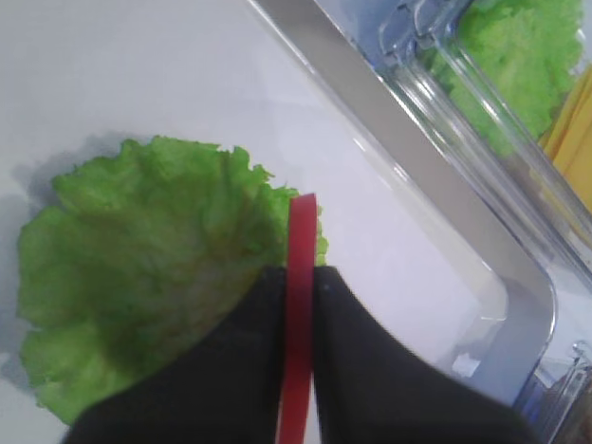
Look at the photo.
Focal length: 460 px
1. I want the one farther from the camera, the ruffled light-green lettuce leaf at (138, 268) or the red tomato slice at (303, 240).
The ruffled light-green lettuce leaf, I'd say.
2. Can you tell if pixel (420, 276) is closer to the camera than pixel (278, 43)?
nope
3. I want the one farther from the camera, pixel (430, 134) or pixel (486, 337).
Pixel (486, 337) is more distant.
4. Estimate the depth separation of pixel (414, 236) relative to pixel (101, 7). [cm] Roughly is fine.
That's about 7 cm.
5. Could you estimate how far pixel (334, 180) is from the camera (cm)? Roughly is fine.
I'd say 23 cm.
